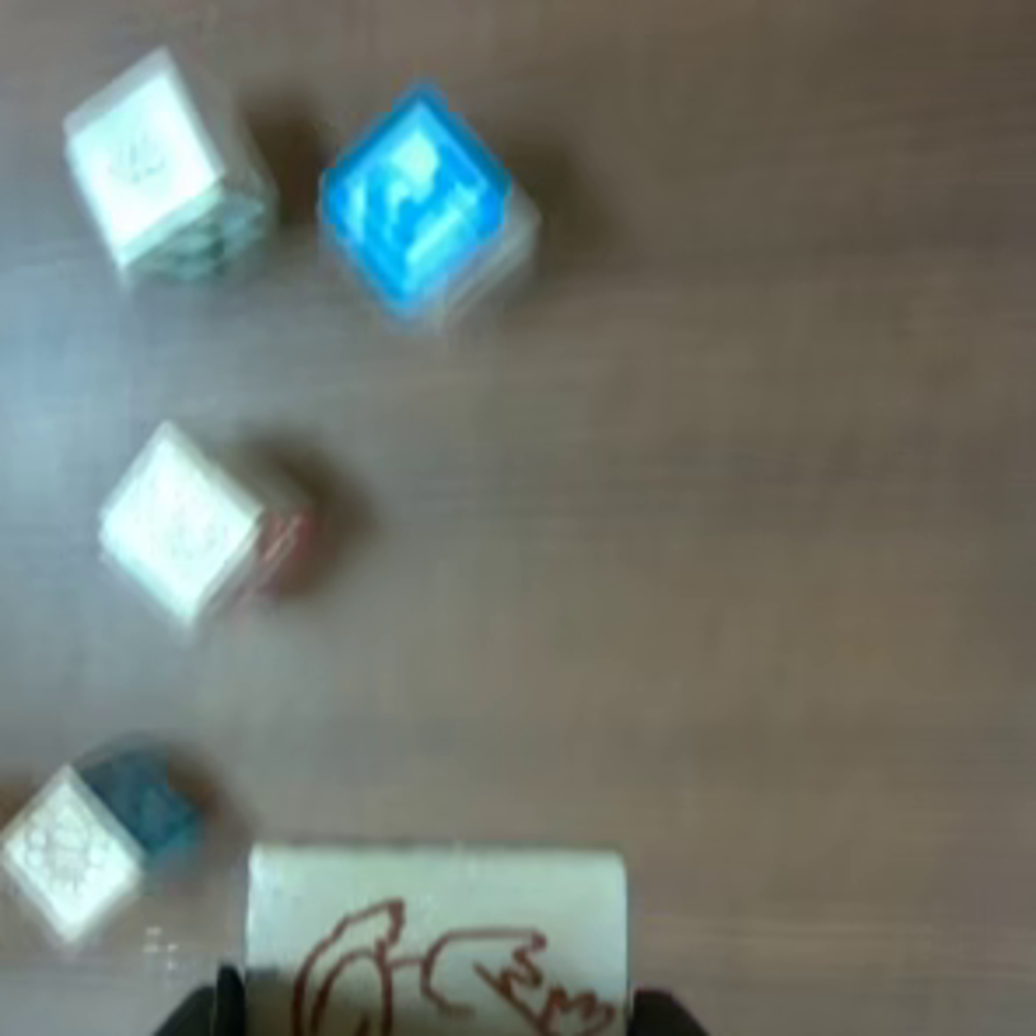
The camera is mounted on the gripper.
(1) Pulling a string tight with the pale wooden cube at column 173, row 180 as the anchor and the blue-edged cube at column 428, row 211 as the far end, which way does it stretch in the image, left or right? Format: JSON
Solution: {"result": "right"}
(2) If air were blown at the pale wooden cube at column 173, row 180 from the outside inward toward the photo's middle, which way would the pale wooden cube at column 173, row 180 be pushed, left or right? Format: JSON
Solution: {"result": "right"}
